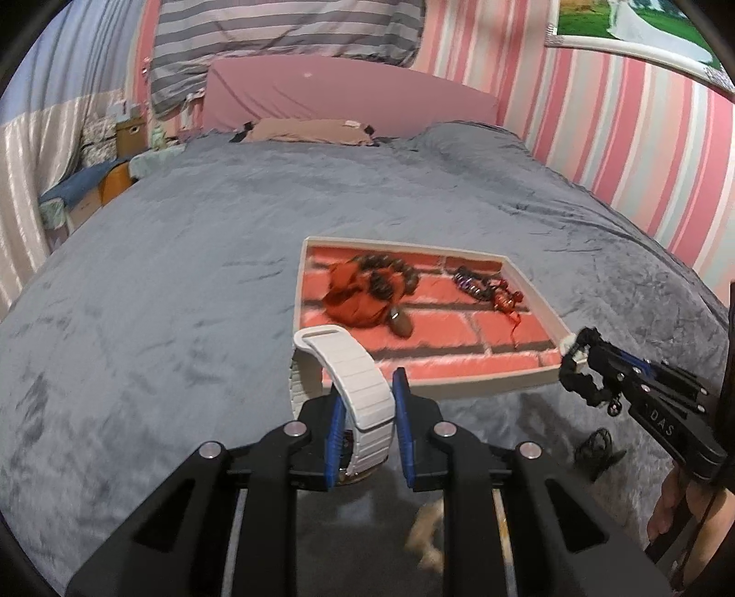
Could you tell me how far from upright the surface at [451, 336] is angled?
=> Around 89 deg
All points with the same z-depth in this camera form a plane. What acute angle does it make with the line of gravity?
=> Around 38 deg
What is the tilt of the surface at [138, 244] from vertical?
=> Around 90 deg
